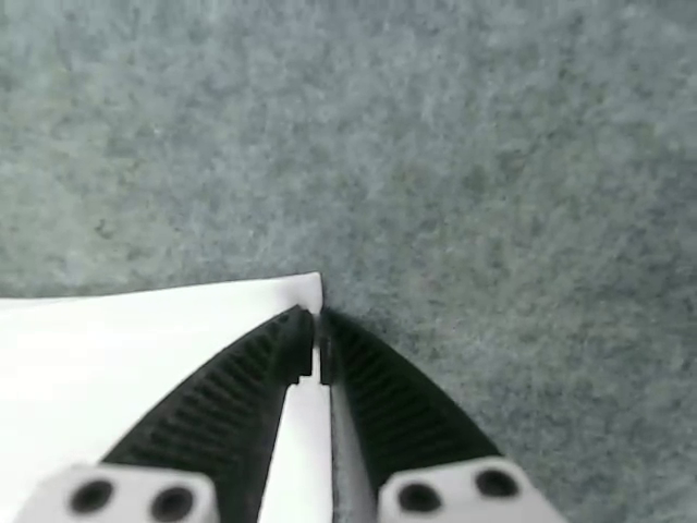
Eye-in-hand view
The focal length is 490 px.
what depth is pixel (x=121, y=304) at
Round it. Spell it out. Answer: twelve centimetres
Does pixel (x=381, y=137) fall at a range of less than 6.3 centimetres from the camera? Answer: nope
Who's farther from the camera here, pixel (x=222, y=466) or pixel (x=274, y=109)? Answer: pixel (x=274, y=109)
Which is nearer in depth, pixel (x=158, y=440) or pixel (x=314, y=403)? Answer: pixel (x=158, y=440)
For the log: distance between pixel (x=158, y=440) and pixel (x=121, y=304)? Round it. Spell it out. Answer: five centimetres
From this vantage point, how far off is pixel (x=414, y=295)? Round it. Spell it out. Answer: twelve centimetres
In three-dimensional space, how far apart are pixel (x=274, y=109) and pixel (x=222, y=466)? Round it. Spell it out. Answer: seven centimetres
